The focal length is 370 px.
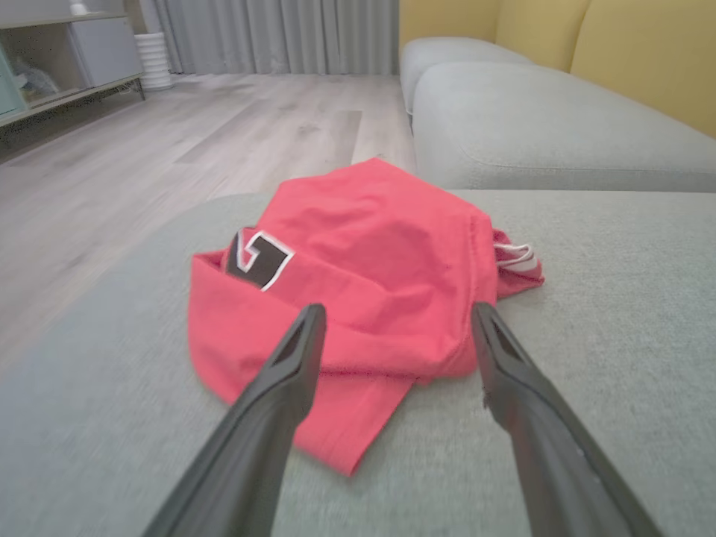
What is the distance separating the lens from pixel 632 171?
0.556 metres

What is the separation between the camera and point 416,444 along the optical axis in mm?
166

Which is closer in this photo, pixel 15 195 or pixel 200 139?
pixel 15 195

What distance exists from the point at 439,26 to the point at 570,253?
8.964 ft

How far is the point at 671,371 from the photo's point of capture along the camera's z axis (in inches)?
7.14

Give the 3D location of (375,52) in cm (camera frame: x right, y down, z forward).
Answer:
(15.8, -186.6, 320.9)

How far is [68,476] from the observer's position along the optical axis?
0.580 ft

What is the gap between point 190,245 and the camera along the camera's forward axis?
0.337 meters

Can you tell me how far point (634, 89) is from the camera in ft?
3.226

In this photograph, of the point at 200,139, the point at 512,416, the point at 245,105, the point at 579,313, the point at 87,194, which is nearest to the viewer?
the point at 512,416

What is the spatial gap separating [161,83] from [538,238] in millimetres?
3179

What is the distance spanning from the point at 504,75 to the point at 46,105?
1990 mm

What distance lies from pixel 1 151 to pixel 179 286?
2.181 m

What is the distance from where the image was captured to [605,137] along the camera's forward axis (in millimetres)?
603

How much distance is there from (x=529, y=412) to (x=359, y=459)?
10.9 cm

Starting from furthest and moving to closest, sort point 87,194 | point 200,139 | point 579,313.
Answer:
point 200,139
point 87,194
point 579,313

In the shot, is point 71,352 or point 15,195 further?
point 15,195

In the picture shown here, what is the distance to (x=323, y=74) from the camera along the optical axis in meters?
3.255

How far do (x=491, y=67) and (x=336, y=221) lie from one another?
4.096 feet

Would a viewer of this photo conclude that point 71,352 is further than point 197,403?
Yes

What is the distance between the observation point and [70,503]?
0.544ft

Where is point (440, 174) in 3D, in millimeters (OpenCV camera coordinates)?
(162, -184, 709)

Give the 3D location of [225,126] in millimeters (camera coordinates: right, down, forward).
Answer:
(-682, -738, 2003)
